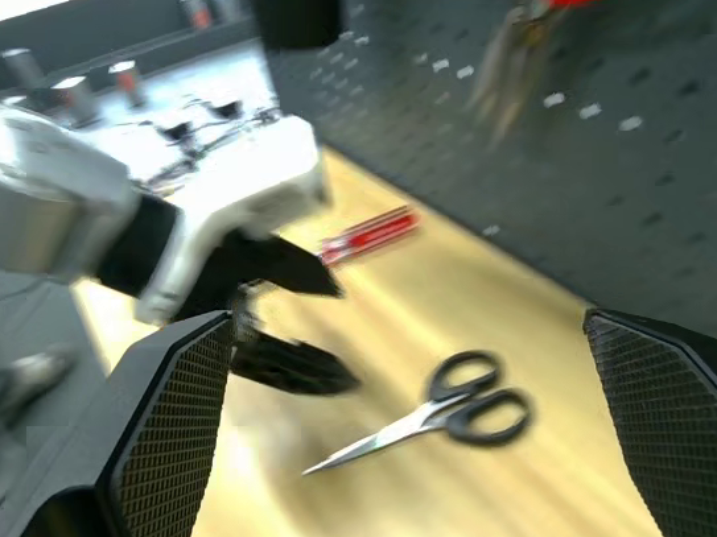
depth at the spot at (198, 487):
8.2 cm
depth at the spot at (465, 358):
33.5 cm
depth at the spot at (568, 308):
35.0 cm
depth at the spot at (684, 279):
27.6 cm
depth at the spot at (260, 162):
21.7 cm
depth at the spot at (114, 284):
23.0 cm
